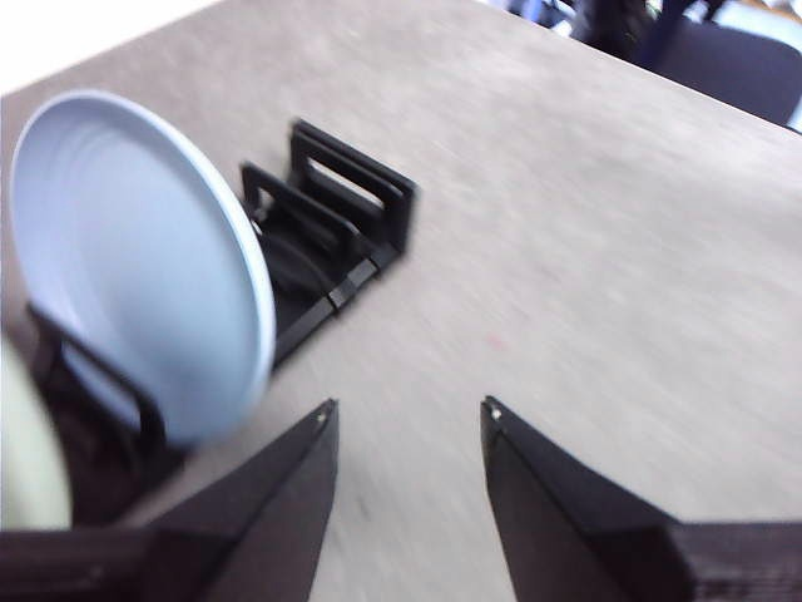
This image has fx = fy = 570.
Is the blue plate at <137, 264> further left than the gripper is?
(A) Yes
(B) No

A

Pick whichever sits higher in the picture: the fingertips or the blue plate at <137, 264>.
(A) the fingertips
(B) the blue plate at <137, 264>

B

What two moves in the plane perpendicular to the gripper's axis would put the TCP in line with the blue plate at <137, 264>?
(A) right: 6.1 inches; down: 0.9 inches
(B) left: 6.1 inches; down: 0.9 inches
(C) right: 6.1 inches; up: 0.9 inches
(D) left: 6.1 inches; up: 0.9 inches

B

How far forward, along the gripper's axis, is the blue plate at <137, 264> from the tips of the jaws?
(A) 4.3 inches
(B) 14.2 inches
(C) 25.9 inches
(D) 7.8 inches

D

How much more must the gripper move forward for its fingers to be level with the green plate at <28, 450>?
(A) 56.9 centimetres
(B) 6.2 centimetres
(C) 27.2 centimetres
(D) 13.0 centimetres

B

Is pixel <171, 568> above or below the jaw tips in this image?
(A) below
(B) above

A

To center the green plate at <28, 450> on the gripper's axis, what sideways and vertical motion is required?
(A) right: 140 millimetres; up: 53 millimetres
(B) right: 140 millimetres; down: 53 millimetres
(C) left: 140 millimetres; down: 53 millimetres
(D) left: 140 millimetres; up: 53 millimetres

C

